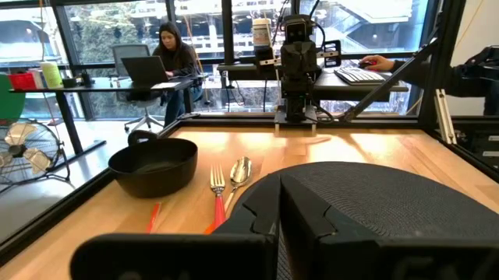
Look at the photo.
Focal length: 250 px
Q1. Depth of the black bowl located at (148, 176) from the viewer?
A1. About 41.7 centimetres.

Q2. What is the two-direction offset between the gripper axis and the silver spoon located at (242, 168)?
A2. 3.1 centimetres left, 16.5 centimetres down.

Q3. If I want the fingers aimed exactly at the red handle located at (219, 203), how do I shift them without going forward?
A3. 6.4 centimetres left, 18.1 centimetres down.

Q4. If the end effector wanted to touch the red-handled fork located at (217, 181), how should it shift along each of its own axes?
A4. 7.8 centimetres left, 18.0 centimetres down, 33.3 centimetres forward.

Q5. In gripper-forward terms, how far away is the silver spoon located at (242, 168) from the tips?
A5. About 35.9 centimetres.

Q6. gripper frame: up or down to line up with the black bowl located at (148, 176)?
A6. Down.

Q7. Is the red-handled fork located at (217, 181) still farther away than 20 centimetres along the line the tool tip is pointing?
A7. Yes.

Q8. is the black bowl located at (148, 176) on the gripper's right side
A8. No.

